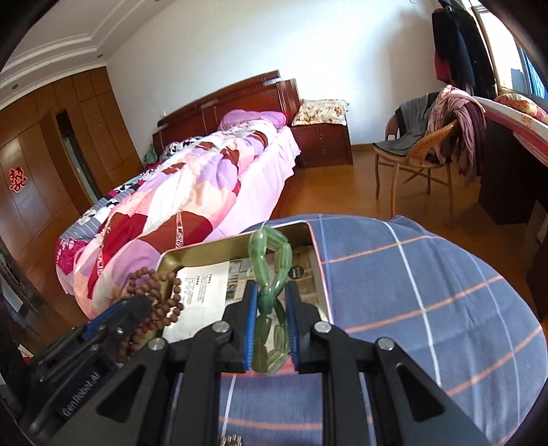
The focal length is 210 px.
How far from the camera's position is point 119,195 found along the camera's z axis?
43.85 inches

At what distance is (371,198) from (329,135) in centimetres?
77.1

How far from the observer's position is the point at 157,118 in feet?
7.948

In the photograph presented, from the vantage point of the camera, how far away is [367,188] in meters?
1.468

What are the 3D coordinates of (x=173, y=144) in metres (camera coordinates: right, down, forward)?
(-1.043, -0.996, 2.018)

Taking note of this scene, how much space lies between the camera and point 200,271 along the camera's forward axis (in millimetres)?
280

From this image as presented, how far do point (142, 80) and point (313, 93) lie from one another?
246.3 cm

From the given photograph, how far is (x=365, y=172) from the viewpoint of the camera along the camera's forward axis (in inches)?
65.31

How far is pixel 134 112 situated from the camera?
95.23 inches

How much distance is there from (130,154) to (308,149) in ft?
9.406

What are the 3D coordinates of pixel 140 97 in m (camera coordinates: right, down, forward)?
(-1.920, -2.058, 2.235)

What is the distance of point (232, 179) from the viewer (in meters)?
0.857

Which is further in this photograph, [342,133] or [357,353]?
[342,133]

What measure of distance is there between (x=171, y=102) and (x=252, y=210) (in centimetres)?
240.1

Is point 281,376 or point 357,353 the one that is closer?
point 357,353

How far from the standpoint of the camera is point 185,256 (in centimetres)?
27.1

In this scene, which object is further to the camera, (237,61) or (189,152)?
(237,61)
